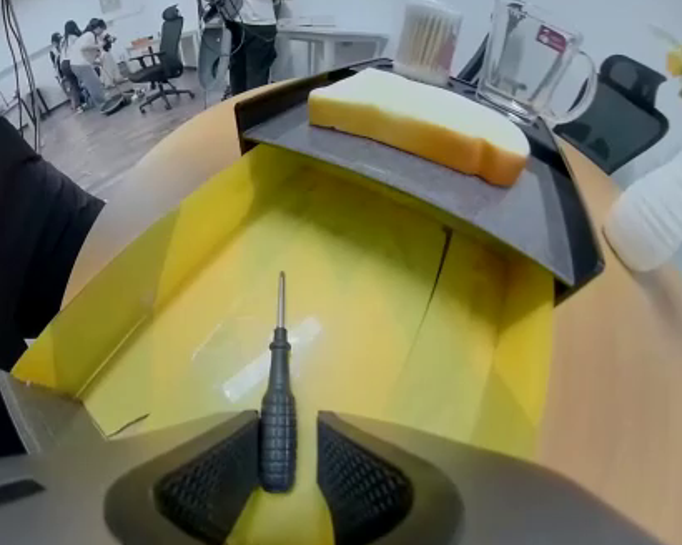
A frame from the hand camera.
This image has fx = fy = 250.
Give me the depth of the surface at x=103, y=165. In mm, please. 1387 mm.
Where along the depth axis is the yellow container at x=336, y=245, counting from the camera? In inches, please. 6.7 in.
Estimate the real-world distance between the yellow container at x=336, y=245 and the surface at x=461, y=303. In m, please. 0.089 m.
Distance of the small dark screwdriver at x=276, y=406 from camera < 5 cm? No.
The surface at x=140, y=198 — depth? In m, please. 0.180 m.
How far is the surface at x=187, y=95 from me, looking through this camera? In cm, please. 224.7 cm.
